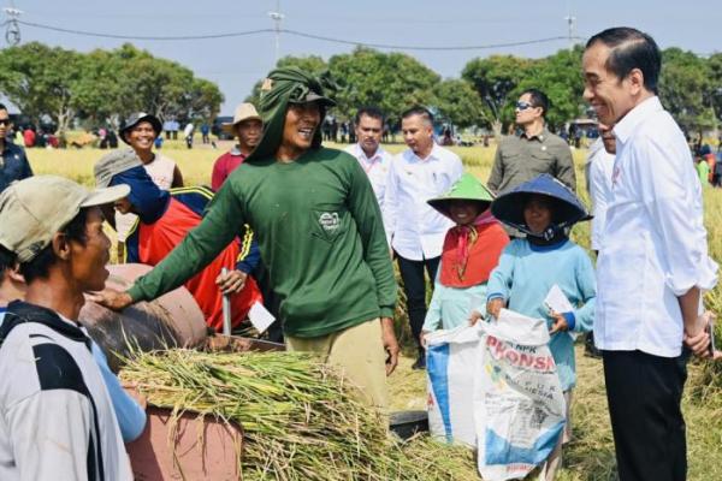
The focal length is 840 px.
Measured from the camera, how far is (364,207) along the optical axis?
3.42m

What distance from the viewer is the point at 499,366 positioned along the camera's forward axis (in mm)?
3730

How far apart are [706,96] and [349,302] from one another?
223 ft

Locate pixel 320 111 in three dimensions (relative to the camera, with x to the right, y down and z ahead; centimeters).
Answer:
(-16, -52, 339)

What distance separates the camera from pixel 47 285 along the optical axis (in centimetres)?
188

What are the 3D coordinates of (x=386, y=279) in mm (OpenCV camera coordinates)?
(106, 161, 3473)

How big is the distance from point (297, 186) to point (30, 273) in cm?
149

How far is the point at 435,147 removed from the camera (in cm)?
614

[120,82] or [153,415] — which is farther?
[120,82]

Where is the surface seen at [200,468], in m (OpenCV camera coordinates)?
(-0.47, 0.67, 2.49)

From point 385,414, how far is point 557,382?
93 centimetres

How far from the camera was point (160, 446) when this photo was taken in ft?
8.06

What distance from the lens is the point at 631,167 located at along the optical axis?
2.71 meters

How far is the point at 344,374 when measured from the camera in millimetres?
3205

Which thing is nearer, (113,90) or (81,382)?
(81,382)

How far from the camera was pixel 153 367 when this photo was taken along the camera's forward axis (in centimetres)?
276

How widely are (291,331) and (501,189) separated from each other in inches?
136

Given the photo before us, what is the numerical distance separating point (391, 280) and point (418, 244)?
261 centimetres

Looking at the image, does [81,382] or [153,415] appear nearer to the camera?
[81,382]

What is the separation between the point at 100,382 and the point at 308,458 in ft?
3.59

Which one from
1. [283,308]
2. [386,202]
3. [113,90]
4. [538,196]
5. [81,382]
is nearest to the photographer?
[81,382]

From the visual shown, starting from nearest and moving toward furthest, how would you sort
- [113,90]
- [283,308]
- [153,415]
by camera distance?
[153,415] → [283,308] → [113,90]

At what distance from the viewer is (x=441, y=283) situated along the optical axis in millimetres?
4707
